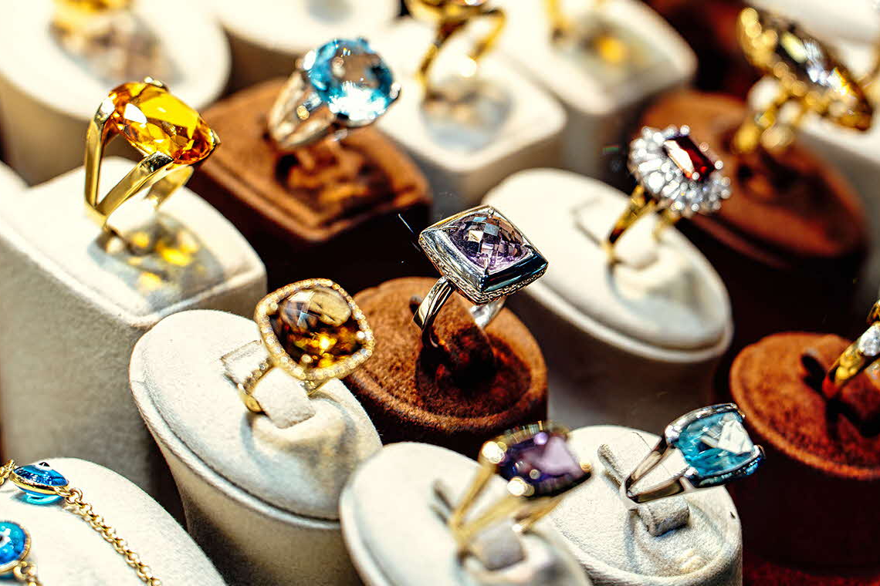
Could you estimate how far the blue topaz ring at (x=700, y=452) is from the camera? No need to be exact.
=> It's roughly 27 centimeters from the lens.
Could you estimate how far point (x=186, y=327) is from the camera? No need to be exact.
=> It's roughly 28 centimeters from the lens.
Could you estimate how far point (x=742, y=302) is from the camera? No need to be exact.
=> It's roughly 34 centimeters from the lens.
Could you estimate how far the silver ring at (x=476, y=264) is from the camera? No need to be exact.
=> It's roughly 27 centimeters from the lens.
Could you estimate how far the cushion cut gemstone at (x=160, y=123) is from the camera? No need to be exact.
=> It's roughly 28 centimeters from the lens.
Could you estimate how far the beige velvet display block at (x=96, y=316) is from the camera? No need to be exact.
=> It's roughly 28 centimeters from the lens.
